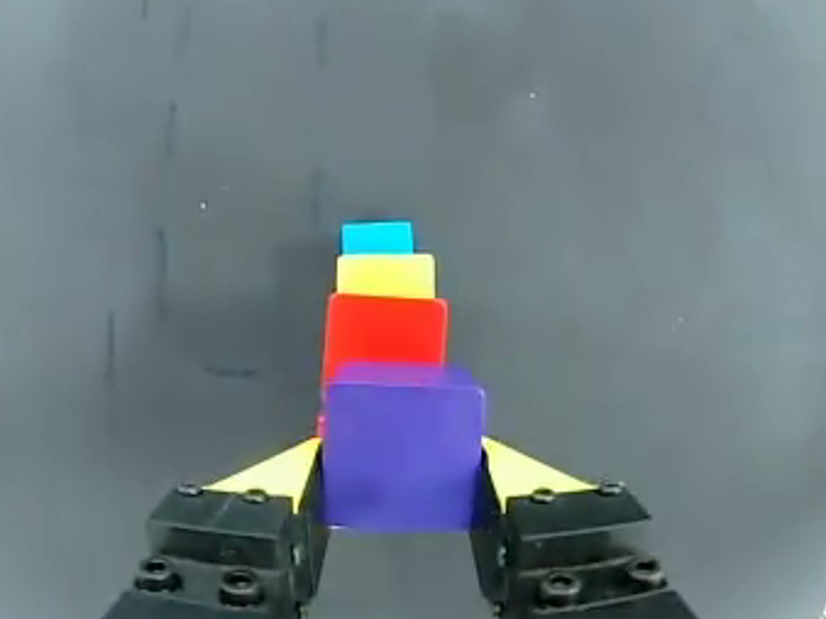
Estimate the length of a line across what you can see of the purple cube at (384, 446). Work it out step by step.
True size ≈ 2.9 cm
Opposite edges: (323, 446), (480, 446)
Apparent size = 480 - 323 = 157 px
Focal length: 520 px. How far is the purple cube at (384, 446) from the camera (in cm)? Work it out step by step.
Distance from the camera = focal length × true size / apparent size = 520 × 2.9 / 157 = 9.6 cm
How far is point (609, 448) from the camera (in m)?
0.241
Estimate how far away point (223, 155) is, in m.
0.258
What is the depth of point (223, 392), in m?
0.247
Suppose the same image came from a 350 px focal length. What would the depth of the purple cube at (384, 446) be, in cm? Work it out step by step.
Distance from the camera = focal length × true size / apparent size = 350 × 2.9 / 157 = 6.5 cm
